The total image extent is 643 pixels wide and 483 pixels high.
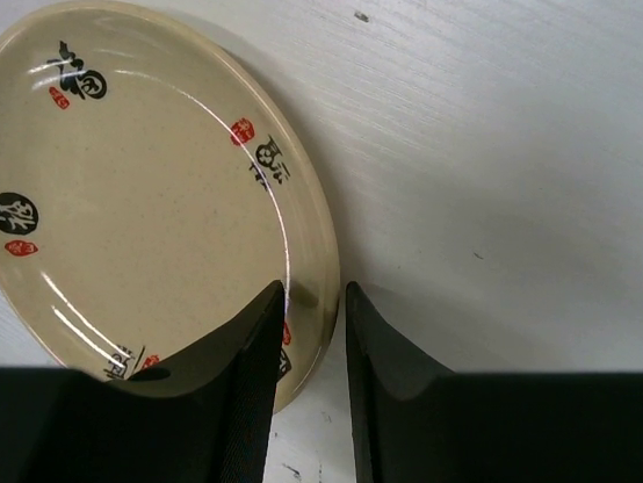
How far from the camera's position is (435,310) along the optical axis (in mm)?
144

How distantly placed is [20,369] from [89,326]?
0.589ft

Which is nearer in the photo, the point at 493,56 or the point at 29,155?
the point at 493,56

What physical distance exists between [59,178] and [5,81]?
0.04 m

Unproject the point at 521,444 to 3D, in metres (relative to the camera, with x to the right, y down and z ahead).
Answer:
(0.013, 0.014, 0.030)

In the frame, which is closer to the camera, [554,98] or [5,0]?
[554,98]

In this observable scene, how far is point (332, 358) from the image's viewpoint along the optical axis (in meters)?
0.17

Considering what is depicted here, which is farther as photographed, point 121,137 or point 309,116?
point 121,137

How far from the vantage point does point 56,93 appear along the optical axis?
15.8cm

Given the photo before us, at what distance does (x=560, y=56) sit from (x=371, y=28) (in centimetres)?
4.8

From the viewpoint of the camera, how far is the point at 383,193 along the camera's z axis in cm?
13.7

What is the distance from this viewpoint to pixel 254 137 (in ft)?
0.45

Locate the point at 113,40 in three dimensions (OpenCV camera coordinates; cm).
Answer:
(-6.4, -6.2, 14.0)

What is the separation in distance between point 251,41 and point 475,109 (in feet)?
0.22

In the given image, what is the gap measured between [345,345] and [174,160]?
8.6cm

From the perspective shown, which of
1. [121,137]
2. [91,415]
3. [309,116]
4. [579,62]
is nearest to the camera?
[91,415]

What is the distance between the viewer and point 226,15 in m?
0.13

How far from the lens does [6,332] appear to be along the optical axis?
0.24 meters

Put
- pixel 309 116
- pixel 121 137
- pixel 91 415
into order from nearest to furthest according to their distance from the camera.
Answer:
pixel 91 415, pixel 309 116, pixel 121 137

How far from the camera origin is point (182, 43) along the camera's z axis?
133mm

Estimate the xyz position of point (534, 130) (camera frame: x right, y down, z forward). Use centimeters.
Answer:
(5.5, -2.9, 11.6)

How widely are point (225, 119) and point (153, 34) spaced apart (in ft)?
0.10

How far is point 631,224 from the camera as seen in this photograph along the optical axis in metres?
0.12
